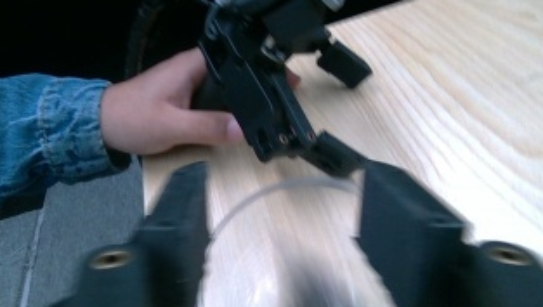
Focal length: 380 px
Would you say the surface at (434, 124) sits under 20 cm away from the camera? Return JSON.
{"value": false}
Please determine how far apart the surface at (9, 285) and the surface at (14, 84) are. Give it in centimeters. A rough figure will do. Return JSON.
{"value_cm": 101}
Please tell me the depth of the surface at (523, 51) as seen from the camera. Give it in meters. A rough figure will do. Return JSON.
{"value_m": 0.31}
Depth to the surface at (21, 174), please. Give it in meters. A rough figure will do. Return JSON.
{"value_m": 0.27}
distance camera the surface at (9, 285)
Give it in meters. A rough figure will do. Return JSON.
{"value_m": 1.01}
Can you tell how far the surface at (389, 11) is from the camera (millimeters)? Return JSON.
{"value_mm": 389}
